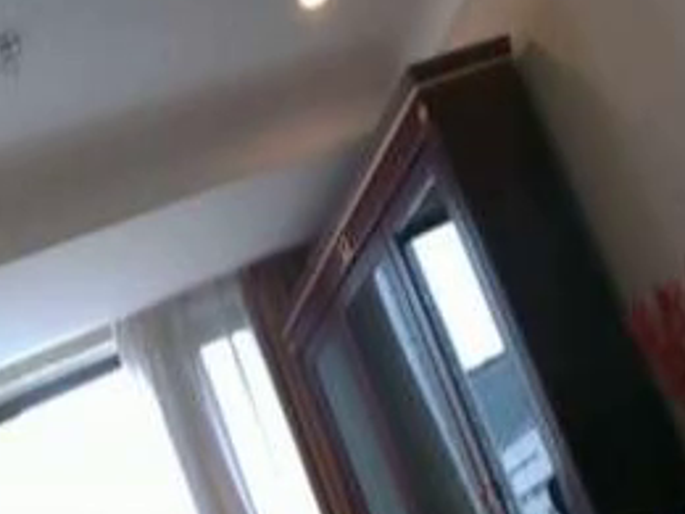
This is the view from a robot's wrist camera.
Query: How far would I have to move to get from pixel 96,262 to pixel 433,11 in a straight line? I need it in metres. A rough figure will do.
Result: Approximately 1.5 metres
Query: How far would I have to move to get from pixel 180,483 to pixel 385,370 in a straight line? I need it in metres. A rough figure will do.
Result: Approximately 1.2 metres
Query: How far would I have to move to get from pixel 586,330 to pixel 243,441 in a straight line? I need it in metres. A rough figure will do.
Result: Approximately 1.9 metres
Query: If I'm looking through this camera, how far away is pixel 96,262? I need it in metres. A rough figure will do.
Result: Approximately 3.2 metres
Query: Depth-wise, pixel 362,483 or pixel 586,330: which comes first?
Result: Pixel 586,330
